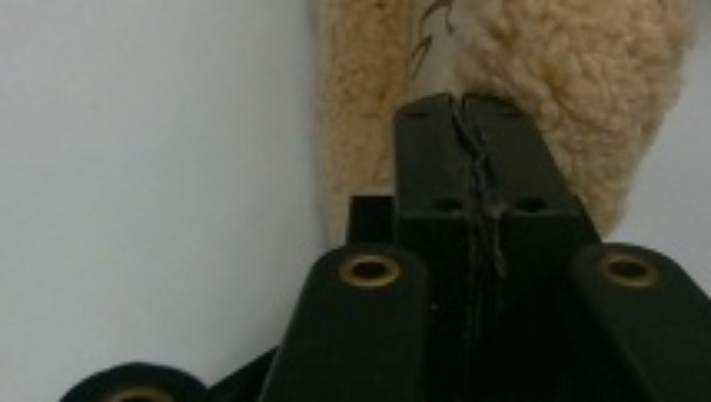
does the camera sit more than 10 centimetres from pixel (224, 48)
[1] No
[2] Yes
[2]
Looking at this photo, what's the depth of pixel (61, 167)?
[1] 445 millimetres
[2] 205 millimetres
[2]
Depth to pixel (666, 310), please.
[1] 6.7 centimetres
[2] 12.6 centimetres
[1]
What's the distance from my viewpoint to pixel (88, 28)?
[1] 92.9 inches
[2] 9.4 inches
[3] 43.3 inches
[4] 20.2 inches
[2]
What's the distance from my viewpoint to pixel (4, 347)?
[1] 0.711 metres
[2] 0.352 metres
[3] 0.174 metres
[3]
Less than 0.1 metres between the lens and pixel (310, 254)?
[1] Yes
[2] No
[2]
